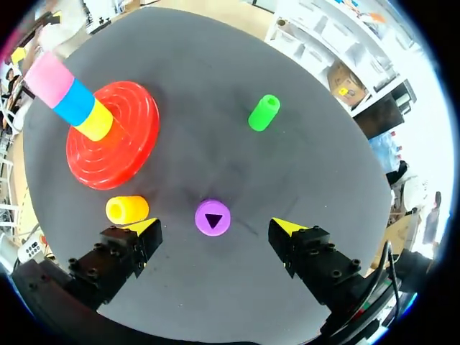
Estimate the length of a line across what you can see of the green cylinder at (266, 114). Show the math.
Actual size ≈ 2.7 cm
Opposite edges: (255, 106), (273, 119)
Apparent size = √((273 − 255)² + (119 − 106)²) = 22 px
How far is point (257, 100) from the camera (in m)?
0.217
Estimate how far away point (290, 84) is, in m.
0.236
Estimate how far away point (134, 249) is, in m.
0.064
